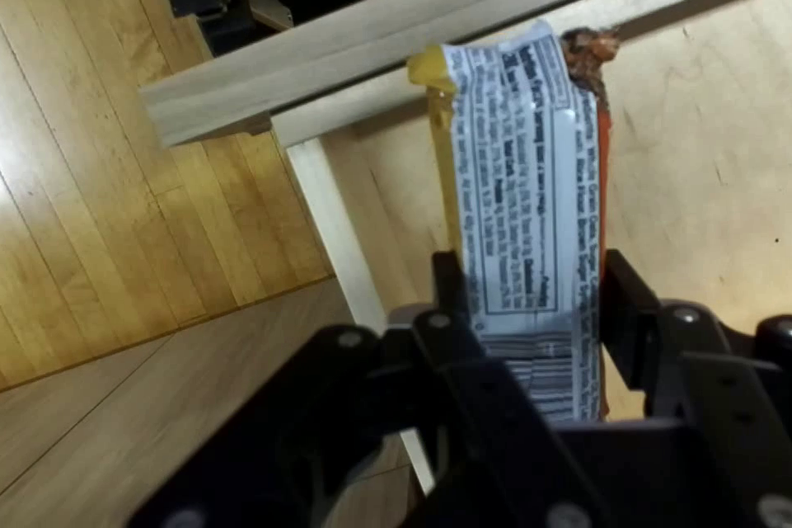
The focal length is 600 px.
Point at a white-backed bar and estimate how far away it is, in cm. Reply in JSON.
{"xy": [519, 181], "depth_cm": 14.1}
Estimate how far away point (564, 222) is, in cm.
14.3
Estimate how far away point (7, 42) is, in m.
0.98
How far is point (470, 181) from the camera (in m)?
0.14
